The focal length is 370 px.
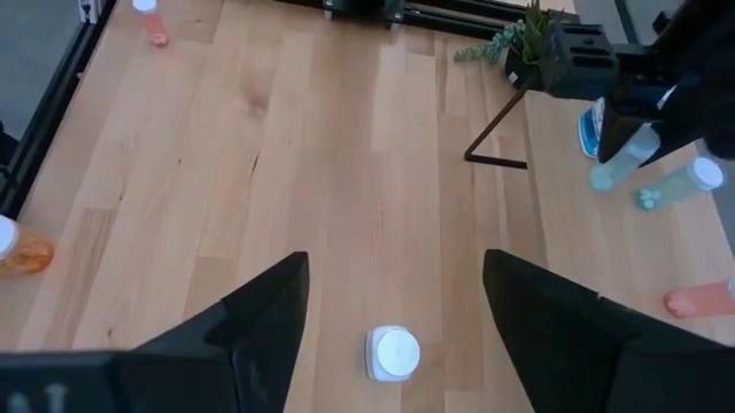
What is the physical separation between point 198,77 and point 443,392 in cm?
50.1

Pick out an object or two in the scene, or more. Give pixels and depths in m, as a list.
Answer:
- white bottle (394,352): 0.324 m
- pink-red bottle (701,301): 0.289 m

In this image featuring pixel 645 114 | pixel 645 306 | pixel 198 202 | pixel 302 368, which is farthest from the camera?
pixel 198 202

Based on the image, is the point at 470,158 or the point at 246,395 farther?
the point at 470,158

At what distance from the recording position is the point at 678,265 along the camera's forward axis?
0.331 meters

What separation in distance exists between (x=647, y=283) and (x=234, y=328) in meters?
0.375

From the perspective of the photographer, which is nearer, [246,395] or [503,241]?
[246,395]

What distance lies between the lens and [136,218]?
1.364 ft

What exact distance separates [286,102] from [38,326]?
0.368m

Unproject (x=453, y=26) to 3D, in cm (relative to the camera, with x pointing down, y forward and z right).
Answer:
(-28.8, 60.6, 14.4)

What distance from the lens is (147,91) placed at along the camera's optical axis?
1.579ft

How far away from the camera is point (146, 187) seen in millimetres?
431

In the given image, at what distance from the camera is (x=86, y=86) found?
1.545 ft

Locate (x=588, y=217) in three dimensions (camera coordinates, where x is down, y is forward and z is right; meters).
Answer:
(0.014, 0.337, 0.205)

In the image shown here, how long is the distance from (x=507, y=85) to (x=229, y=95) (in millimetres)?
422

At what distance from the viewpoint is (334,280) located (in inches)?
16.76

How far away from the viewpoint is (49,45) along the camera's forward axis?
1.597ft

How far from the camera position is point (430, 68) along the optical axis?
1.894 ft
